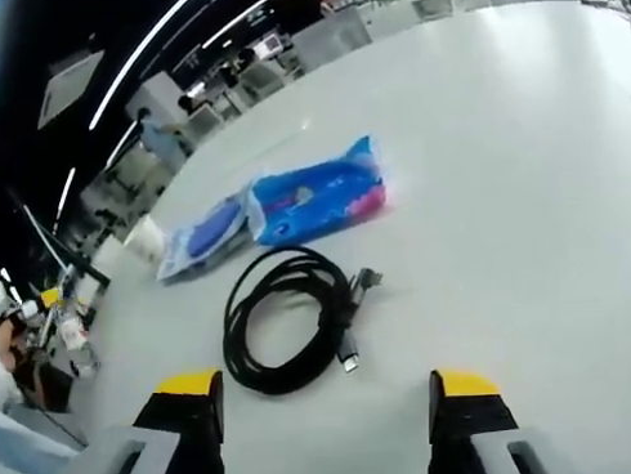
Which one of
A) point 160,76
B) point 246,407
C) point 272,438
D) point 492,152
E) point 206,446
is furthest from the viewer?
point 160,76

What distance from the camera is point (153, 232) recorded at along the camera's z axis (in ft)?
1.25

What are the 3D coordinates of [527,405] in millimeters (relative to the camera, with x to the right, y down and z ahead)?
(94, 73, 75)

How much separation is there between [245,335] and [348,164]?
0.17m

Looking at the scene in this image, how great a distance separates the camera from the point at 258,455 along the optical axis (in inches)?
5.02

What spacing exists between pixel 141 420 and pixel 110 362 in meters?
0.45

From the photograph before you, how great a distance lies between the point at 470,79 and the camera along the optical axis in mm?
270

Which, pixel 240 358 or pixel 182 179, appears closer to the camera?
pixel 240 358

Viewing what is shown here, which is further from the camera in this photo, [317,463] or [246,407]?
[246,407]

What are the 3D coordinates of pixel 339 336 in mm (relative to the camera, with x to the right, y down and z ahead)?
(13, 55, 142)

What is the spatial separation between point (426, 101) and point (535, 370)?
309 millimetres

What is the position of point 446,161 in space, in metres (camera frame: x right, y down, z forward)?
(0.108, -0.064, 0.203)

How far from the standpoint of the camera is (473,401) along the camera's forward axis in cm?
7.0

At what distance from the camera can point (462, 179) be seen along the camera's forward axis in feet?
0.60

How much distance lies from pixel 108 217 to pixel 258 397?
5.40 meters

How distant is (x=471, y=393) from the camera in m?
0.07

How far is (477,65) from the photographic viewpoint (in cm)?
28.9

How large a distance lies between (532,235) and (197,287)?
0.33 meters

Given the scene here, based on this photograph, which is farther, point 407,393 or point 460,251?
point 460,251

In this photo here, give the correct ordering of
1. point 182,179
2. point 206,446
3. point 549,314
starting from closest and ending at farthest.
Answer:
point 206,446
point 549,314
point 182,179

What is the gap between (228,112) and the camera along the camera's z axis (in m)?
3.12

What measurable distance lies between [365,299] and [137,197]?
17.237ft

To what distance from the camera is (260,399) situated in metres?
0.16
